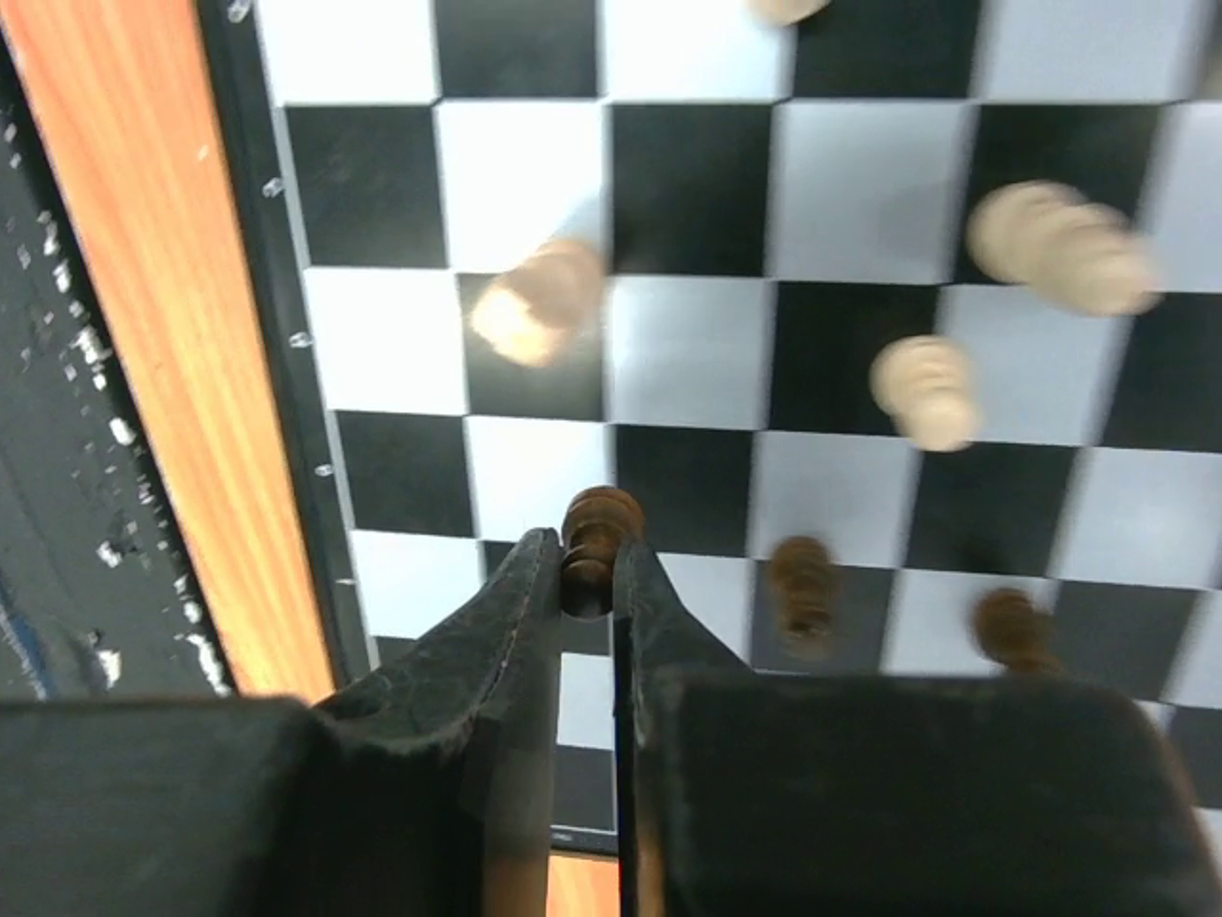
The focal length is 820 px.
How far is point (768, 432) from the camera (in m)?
0.170
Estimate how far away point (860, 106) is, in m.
0.142
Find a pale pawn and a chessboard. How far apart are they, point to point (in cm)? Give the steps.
Pale pawn: at (537, 306), depth ≈ 13.0 cm
Chessboard: at (768, 157), depth ≈ 14.8 cm
Offset across the image ≈ 5.0 cm
Depth offset = 14.8 - 13.0 = 1.8 cm
Total distance = sqrt(offset across the image^2 + depth offset^2) = sqrt(5.0^2 + 1.8^2) = 5.3 cm
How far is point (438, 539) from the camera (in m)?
0.195
